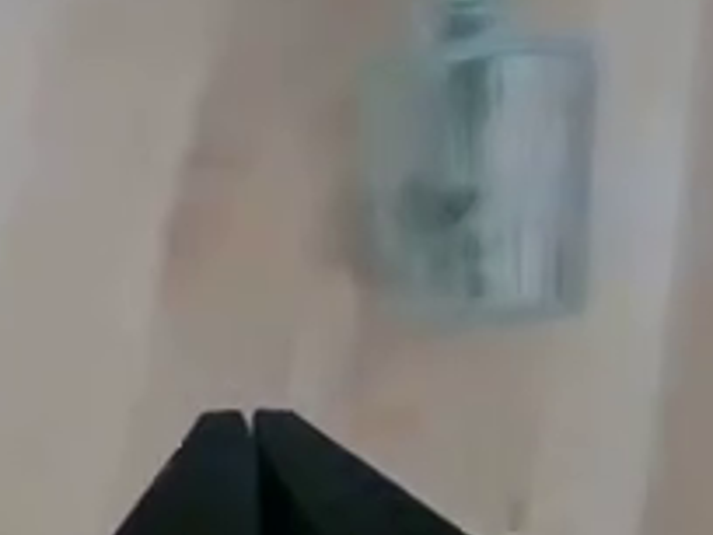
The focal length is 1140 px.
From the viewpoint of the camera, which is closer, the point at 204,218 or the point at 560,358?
the point at 204,218

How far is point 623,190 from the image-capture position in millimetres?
427

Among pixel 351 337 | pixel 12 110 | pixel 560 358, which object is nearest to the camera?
pixel 12 110

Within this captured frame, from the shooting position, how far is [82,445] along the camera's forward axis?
30.5cm

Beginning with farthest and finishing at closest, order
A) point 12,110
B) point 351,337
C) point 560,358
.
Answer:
point 560,358 > point 351,337 > point 12,110

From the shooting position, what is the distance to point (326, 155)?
0.363 m

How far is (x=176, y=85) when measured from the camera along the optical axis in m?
0.339

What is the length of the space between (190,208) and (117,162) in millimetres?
26

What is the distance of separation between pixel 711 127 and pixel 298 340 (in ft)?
0.650

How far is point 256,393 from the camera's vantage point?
1.103 feet

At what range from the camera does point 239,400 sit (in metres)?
0.333

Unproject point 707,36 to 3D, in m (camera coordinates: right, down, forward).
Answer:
(0.131, -0.088, 0.464)

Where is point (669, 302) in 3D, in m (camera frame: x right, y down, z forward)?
(0.108, 0.012, 0.429)

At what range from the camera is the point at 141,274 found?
32.3cm

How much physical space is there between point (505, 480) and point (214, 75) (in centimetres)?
15.9

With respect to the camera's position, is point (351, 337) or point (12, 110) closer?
point (12, 110)

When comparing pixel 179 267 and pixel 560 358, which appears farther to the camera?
pixel 560 358

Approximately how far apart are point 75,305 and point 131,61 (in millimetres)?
76

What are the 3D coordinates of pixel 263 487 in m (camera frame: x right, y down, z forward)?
(-0.007, 0.017, 0.089)

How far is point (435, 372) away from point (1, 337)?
14.1 centimetres

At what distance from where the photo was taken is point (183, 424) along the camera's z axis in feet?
1.057

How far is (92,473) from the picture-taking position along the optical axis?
1.002ft

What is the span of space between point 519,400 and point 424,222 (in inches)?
2.60
